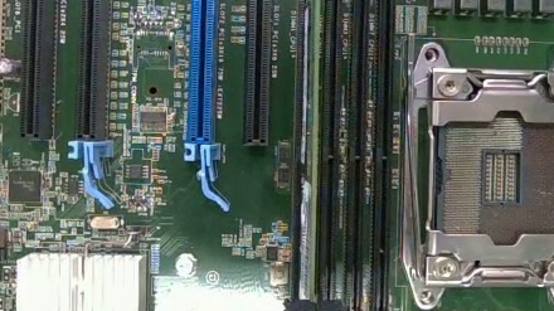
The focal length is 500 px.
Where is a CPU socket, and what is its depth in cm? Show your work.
Location: (503, 185)
Endpoints: (504, 285), (511, 71)
Span in the image = sqrt((511 - 504)^2 + (285 - 71)^2) = 214 px
Physical span ≈ 8.4 cm
Distance from the camera = focal length * physical span / span in the image = 500 * 8.4 / 214 = 19.6 cm
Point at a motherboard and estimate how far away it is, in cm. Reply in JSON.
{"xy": [229, 76], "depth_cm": 19.4}
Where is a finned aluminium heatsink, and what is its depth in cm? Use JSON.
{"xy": [81, 305], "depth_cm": 18.1}
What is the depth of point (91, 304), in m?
0.18
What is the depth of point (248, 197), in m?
0.19
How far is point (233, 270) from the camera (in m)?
0.19
